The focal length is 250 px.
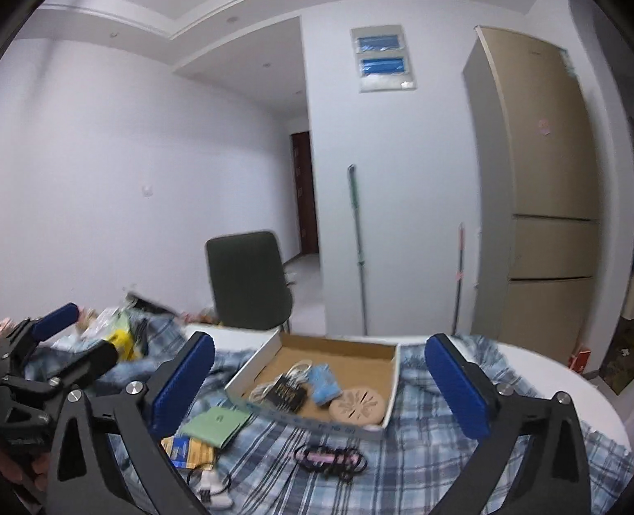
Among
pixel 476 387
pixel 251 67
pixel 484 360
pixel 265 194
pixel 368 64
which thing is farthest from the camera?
pixel 265 194

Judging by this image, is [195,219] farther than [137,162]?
Yes

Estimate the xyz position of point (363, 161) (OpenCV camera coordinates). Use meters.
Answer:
(0.258, -0.537, 1.327)

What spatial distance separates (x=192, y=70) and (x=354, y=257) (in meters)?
2.269

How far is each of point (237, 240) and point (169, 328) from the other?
728 mm

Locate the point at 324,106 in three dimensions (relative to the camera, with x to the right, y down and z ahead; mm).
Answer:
(47, -895, 1302)

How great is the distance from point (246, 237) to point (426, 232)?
948mm

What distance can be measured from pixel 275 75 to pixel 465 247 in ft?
8.416

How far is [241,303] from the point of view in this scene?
1.206 meters

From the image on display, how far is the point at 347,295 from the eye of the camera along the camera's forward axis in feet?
5.096

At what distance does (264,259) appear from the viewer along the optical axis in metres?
1.163

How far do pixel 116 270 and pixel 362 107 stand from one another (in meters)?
1.901

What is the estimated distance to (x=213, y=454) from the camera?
0.752 feet

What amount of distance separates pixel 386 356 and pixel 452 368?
375mm

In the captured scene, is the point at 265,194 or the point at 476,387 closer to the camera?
the point at 476,387

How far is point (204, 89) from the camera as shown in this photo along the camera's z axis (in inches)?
79.21

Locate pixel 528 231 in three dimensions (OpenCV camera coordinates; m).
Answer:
(0.802, -0.102, 0.704)

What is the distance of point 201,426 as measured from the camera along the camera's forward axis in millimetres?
266

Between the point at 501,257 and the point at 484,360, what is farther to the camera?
the point at 501,257

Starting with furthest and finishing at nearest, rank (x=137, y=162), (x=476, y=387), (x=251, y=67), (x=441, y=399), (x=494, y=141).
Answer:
1. (x=251, y=67)
2. (x=137, y=162)
3. (x=494, y=141)
4. (x=441, y=399)
5. (x=476, y=387)

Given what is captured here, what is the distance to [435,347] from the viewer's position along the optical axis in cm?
9.5

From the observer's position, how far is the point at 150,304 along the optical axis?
1.884 ft

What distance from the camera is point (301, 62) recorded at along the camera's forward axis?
6.544ft
